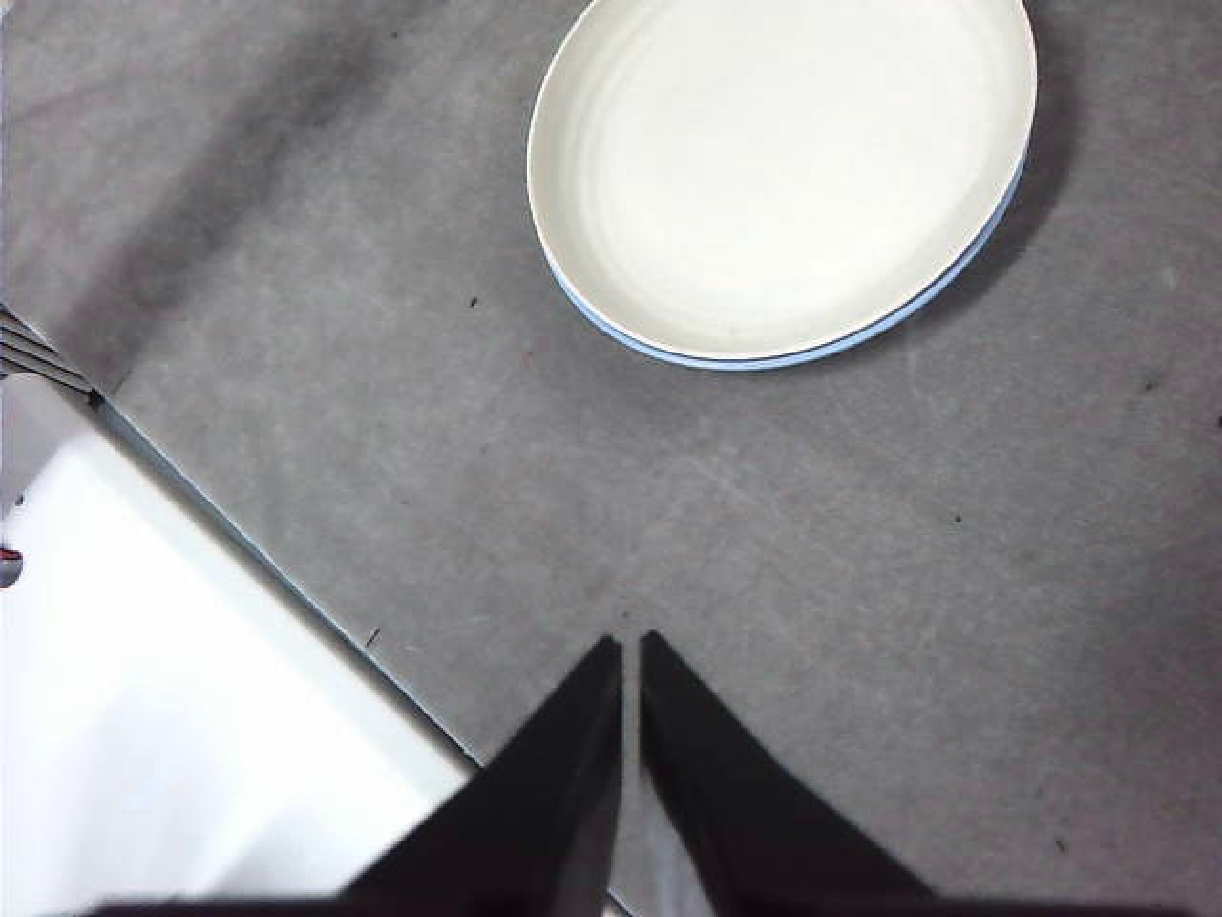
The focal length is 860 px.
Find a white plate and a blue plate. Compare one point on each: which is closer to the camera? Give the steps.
White plate: pixel (779, 169), depth ≈ 36.4 cm
Blue plate: pixel (764, 356), depth ≈ 31.9 cm
Compare the depths: 31.9 < 36.4
Closer to the camera: blue plate
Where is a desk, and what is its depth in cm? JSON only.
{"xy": [919, 614], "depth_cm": 30.0}
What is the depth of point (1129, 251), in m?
0.313
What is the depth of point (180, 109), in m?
0.516
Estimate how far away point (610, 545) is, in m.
0.345
